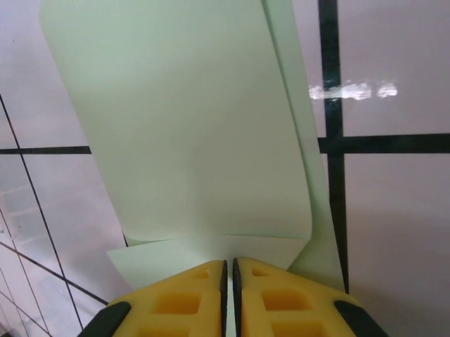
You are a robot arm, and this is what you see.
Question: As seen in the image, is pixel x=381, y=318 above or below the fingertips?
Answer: below

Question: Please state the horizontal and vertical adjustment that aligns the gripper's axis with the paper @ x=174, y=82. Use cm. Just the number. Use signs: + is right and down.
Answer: [-1.8, -5.9]

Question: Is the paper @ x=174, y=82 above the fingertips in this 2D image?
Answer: yes

